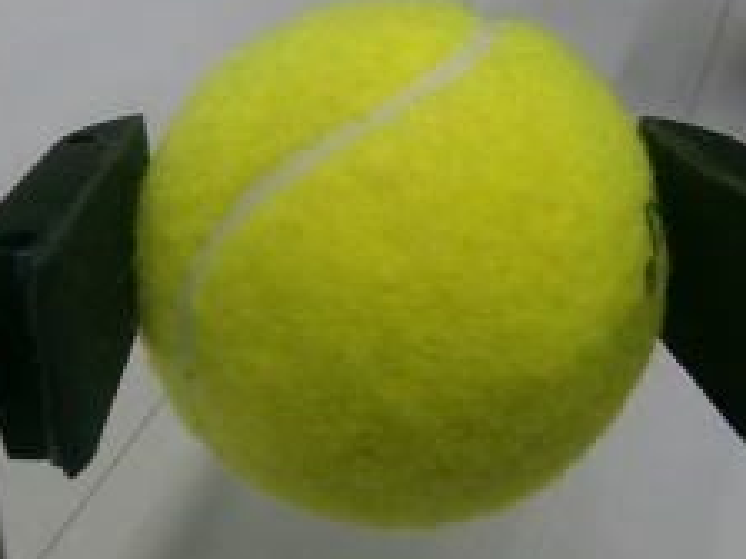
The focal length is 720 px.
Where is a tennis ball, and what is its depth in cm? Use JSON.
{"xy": [404, 257], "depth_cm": 7.6}
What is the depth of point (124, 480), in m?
0.152
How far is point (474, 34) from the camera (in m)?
0.084
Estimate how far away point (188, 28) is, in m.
0.225
